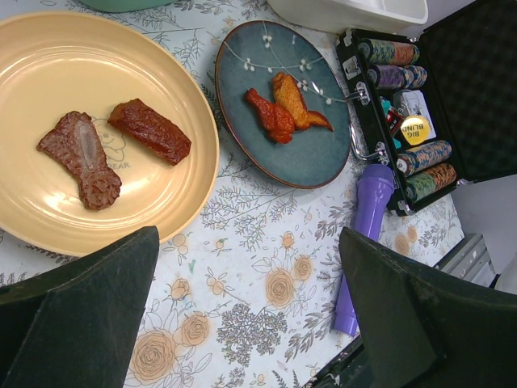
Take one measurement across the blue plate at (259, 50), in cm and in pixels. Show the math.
Actual span ~ 20.7 cm
Opposite edges: (242, 25), (324, 184)
Span in the image = sqrt((324 - 242)**2 + (184 - 25)**2) = 179 px
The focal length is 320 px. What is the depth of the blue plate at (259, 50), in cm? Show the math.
Distance = focal length * actual span / span in the image = 320 * 20.7 / 179 = 37.0 cm
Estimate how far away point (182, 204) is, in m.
0.29
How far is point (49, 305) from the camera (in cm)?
7.0
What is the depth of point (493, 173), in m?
0.56
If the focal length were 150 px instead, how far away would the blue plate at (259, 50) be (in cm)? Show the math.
Distance = focal length * actual span / span in the image = 150 * 20.7 / 179 = 17.3 cm
